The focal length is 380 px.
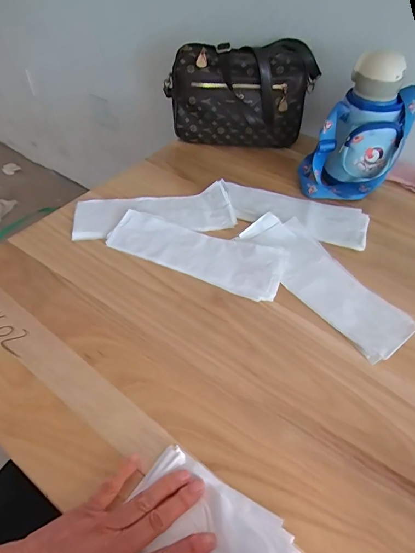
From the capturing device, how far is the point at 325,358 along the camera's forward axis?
17.64 inches

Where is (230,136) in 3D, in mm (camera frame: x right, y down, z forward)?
(45, -274, 732)

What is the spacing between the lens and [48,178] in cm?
148.2

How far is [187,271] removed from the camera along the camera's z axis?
528mm

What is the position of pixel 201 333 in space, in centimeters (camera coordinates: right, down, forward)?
(-0.7, 6.9, 46.0)

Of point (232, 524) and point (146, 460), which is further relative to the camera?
point (146, 460)

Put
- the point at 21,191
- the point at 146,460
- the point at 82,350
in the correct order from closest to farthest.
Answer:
1. the point at 146,460
2. the point at 82,350
3. the point at 21,191

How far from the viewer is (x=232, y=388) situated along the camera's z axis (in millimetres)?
420

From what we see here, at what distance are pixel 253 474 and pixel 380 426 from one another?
5.74 inches

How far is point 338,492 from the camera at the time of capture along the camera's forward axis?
354mm

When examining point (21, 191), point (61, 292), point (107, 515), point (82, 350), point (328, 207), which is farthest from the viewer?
point (21, 191)

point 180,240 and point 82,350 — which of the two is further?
point 180,240

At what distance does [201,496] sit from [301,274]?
307 millimetres

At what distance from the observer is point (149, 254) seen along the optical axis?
543mm

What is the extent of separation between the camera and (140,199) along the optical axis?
2.022ft

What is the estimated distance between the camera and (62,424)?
15.24 inches

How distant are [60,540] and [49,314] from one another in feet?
0.86

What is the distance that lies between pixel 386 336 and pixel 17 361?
0.44 metres

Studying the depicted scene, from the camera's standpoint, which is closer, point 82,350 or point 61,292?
point 82,350

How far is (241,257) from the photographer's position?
1.780 ft

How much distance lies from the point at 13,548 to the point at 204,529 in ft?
0.49

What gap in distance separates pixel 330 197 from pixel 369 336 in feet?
0.93

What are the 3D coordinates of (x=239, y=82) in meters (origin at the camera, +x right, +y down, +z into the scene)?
(0.057, -0.343, 0.666)
